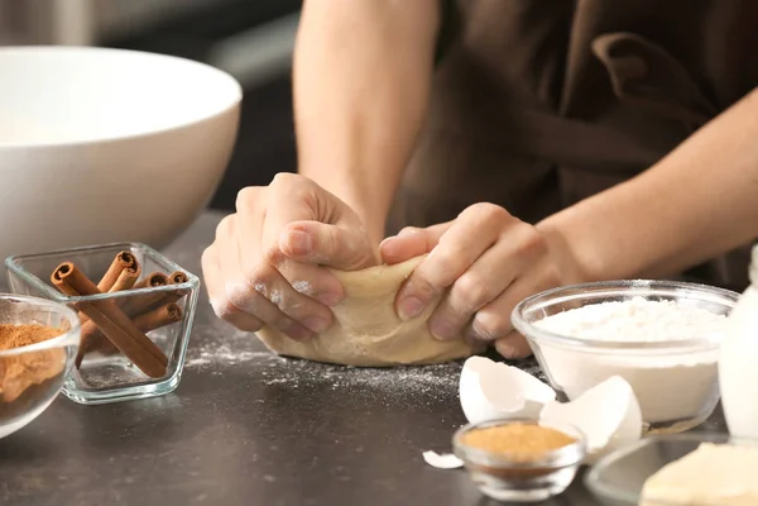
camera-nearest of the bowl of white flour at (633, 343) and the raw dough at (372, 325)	bowl of white flour
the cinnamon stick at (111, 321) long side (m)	0.090
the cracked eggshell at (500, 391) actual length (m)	0.053
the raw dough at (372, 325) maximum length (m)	0.127
